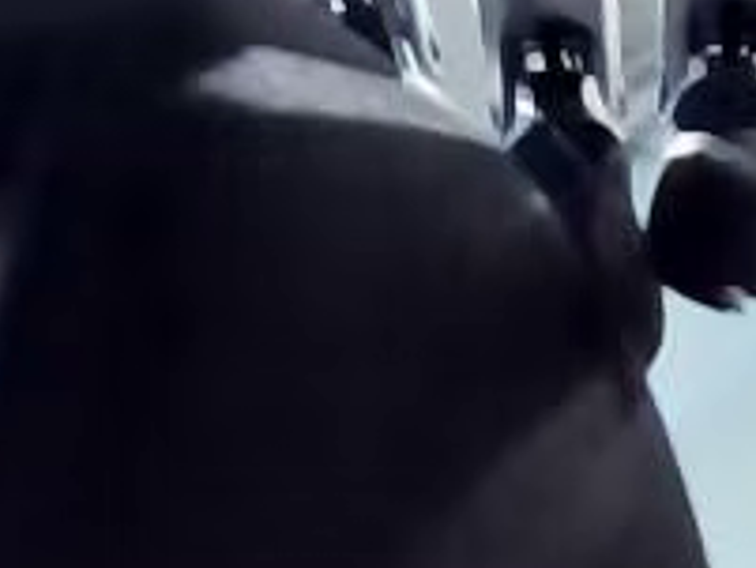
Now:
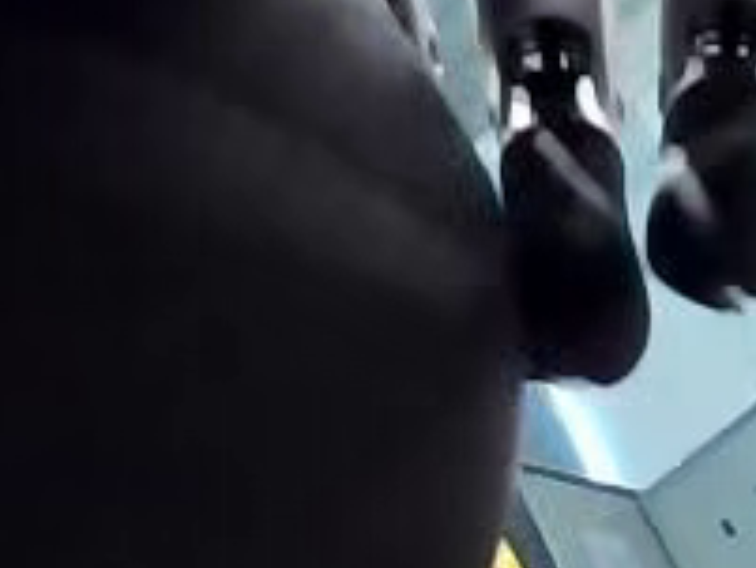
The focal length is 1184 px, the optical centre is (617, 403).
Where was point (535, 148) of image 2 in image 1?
on the gripper
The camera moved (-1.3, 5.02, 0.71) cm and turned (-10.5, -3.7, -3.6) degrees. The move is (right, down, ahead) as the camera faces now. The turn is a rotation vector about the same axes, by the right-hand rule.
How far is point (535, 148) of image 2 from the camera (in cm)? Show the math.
Same point in image 1: it moves with the camera, so can't triangulate
Estimated depth ≈ 11.9 cm
